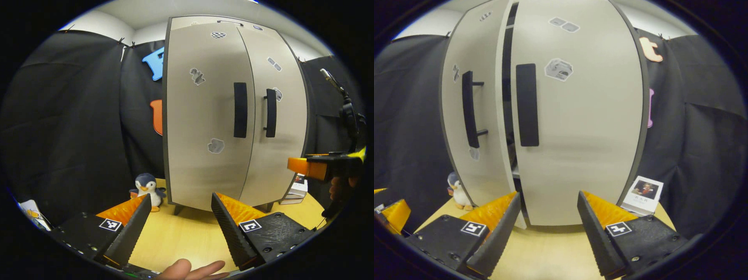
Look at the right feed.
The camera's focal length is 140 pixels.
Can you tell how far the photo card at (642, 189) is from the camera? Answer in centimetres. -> 52.6 centimetres, roughly.
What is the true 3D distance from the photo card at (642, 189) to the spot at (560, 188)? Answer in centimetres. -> Best guess: 50.5 centimetres.
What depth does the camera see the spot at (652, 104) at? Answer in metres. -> Around 0.648 metres.
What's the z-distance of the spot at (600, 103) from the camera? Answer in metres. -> 0.208 metres, roughly.
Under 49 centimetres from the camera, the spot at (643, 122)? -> yes
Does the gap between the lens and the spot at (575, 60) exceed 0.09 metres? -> yes
